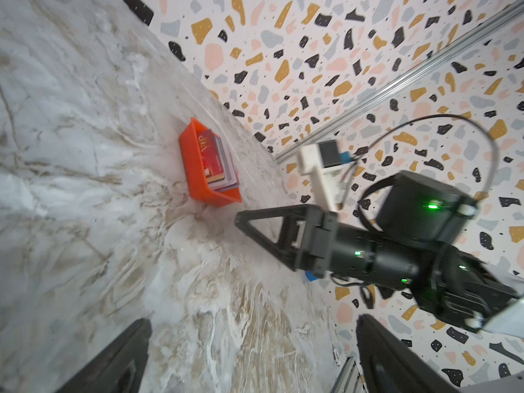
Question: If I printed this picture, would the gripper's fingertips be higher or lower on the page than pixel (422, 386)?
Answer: The gripper's fingertips are higher in the picture.

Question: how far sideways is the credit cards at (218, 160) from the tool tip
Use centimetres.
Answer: From here, 5 cm to the left.

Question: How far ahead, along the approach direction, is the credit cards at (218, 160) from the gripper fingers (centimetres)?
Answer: Close to 29 cm.

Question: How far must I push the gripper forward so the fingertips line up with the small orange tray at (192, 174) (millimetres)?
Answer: 262 mm ahead.

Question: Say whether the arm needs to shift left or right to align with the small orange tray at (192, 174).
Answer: For the small orange tray at (192, 174), it's left.

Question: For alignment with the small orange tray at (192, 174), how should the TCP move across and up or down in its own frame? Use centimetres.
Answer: The gripper should go 9 cm to the left and 3 cm down.

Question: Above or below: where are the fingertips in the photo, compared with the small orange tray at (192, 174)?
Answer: In the photo, the fingertips are below the small orange tray at (192, 174).

